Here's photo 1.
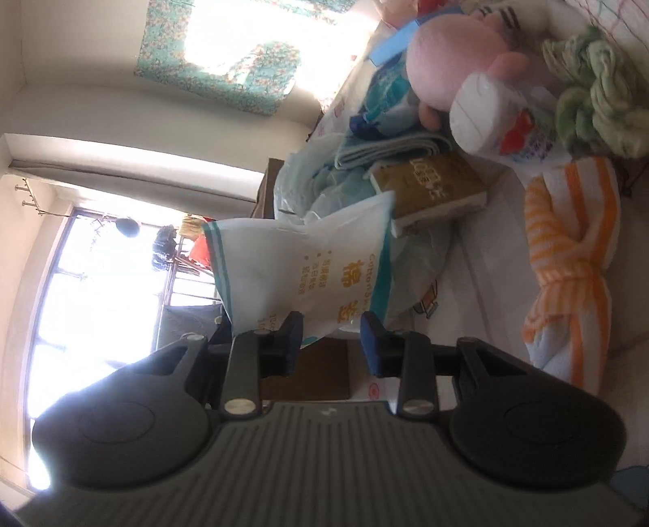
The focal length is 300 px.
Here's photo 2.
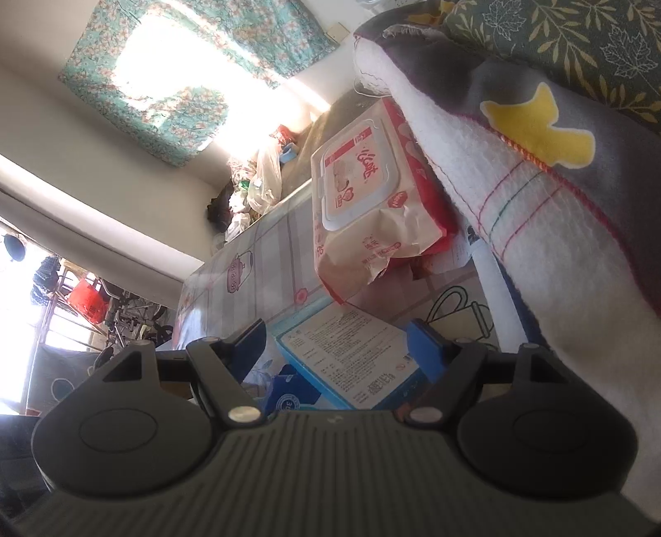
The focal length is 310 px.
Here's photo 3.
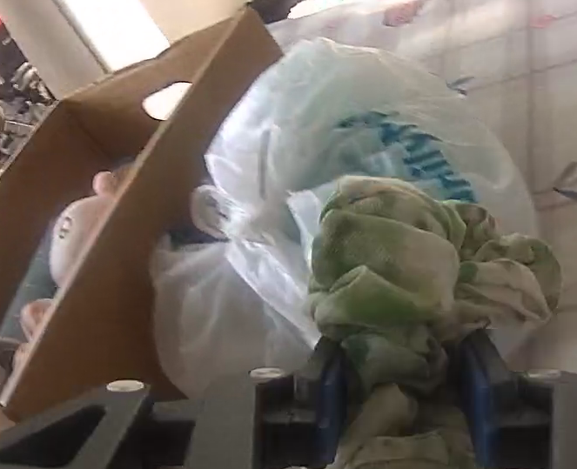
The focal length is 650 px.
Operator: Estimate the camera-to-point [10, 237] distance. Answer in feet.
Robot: 2.1 feet.
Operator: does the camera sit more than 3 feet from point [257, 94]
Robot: No.
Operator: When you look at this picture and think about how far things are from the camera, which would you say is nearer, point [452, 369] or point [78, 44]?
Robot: Point [452, 369].
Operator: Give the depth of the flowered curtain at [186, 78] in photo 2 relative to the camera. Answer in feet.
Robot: 4.0 feet.
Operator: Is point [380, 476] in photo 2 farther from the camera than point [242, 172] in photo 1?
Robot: No.
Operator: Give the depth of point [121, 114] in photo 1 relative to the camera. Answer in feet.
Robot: 5.4 feet.
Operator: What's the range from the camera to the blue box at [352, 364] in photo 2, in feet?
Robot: 0.7 feet.
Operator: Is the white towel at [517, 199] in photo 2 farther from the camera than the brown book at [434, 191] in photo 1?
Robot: No.
